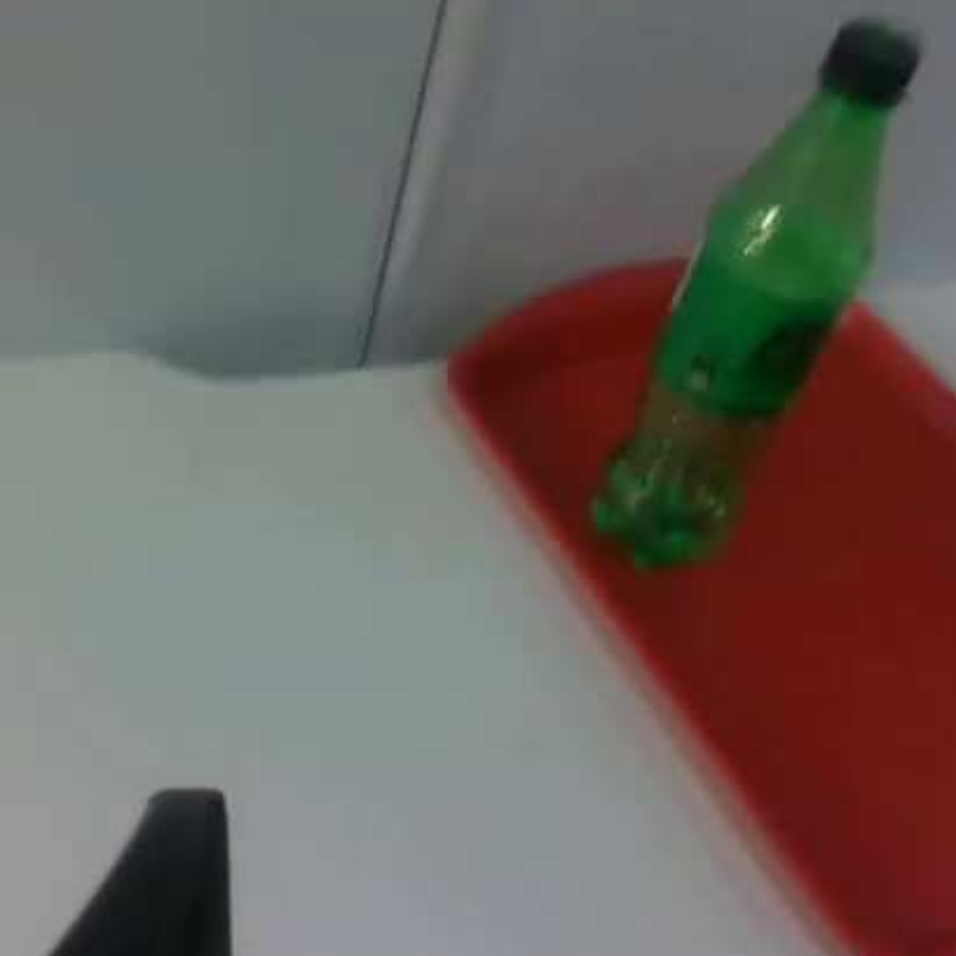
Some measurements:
Distance from the green bottle at (729,326) to the red tray at (847,680), in cm? Reply in plain English. Answer: Somewhere around 17.8 centimetres.
The green bottle, length end to end, in cm? Reply in plain English. Answer: I'd guess 25.4 centimetres.
7 centimetres of clearance, enough for the green bottle? Answer yes or no. Answer: yes
Depth reading at the red tray, in cm? Reply in plain English. Answer: Close to 63.2 centimetres.
